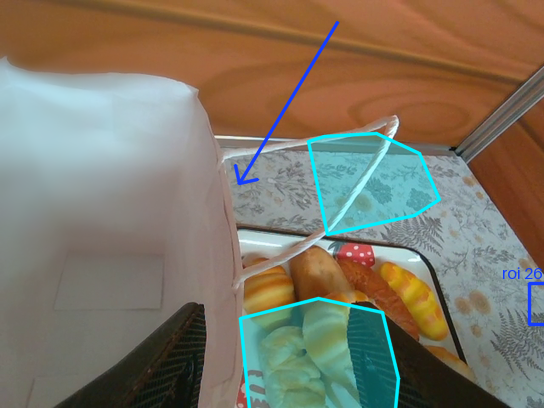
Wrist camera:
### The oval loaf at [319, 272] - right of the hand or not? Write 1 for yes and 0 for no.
1

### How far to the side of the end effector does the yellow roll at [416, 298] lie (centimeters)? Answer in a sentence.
That's 19.7 cm to the right.

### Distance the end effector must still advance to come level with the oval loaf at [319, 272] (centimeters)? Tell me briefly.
27.0 cm ahead.

